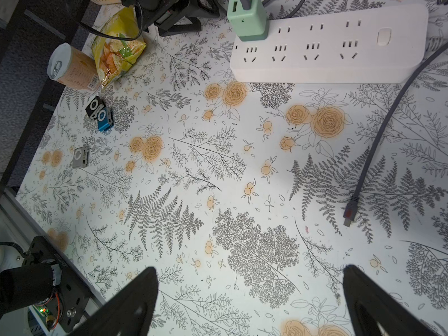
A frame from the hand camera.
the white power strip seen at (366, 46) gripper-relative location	Right: 13 cm; up: 11 cm; forward: 19 cm
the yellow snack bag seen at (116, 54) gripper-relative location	Left: 26 cm; up: 11 cm; forward: 35 cm
